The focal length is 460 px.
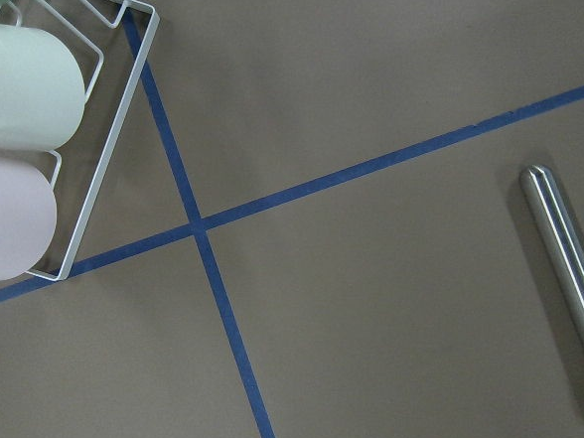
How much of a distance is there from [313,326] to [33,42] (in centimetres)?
26.4

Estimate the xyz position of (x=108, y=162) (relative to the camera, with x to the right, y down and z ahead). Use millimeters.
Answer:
(-145, -45, 363)

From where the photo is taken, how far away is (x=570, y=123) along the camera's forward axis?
1.217 feet

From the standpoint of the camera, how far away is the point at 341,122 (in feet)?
1.208

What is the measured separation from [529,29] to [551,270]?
0.194 meters

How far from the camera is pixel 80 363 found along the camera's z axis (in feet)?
1.156

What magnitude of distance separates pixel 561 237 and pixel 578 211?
0.104ft

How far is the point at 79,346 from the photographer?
353 millimetres

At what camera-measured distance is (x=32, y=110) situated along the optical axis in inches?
9.94

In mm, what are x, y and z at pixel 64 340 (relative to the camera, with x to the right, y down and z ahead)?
(-176, 94, 353)

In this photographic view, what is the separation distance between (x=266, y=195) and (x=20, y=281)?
0.204 m

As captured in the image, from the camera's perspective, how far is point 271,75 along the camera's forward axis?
370 millimetres

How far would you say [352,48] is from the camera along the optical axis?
0.373 m

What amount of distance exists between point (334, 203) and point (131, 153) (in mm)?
165

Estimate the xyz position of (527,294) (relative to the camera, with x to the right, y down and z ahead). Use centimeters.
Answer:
(18.3, 5.9, 36.1)

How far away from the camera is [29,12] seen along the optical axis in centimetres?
36.9

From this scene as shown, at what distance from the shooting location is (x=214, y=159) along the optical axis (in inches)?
14.37

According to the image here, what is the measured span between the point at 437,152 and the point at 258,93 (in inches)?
5.87
